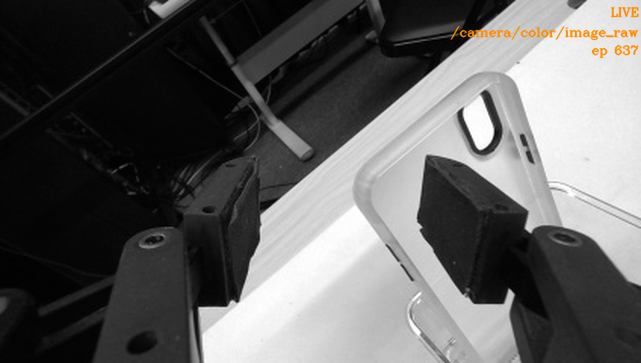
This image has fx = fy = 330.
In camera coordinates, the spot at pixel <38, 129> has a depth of 70.8 cm.
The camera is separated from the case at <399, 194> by 11.4 cm.
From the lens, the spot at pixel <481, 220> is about 7.3 cm away.
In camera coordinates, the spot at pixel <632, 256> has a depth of 18.5 cm.
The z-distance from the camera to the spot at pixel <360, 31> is 191.9 cm.
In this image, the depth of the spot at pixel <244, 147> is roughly 165.5 cm.
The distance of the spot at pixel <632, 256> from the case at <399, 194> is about 17.0 cm.
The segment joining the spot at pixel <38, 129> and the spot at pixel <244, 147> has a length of 97.7 cm.
